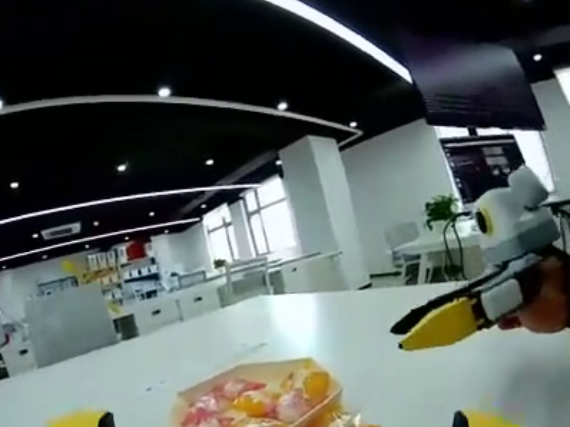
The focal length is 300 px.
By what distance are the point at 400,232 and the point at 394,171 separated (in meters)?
1.80

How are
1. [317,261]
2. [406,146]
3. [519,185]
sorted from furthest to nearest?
[406,146] → [317,261] → [519,185]

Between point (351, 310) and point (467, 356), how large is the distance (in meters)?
0.42

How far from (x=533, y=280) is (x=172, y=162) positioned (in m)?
5.03

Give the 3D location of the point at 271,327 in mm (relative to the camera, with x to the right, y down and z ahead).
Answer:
(-35, 288, 731)

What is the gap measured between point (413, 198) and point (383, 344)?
186.23 inches

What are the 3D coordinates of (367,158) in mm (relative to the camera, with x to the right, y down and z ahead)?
(1487, -1041, 5358)

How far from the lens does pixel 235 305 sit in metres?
1.22

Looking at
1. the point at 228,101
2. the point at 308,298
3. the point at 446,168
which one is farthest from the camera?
the point at 446,168

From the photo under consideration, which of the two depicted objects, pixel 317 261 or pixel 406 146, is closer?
pixel 317 261

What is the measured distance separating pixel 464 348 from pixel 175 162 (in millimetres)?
4945

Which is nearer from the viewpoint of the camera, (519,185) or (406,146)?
(519,185)

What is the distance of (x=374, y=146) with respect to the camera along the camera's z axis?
206.77 inches

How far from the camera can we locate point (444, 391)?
0.818ft

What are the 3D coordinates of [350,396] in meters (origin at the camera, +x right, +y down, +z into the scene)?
(0.079, 0.213, 0.305)

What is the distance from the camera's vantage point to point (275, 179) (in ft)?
18.79

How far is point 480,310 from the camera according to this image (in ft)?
0.60

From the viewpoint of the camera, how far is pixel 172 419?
0.875ft

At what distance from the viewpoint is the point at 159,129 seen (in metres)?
3.64

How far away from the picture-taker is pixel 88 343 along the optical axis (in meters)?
1.12

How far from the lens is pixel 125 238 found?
568.1cm

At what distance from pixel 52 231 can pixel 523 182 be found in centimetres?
672.7

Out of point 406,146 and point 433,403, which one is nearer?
point 433,403
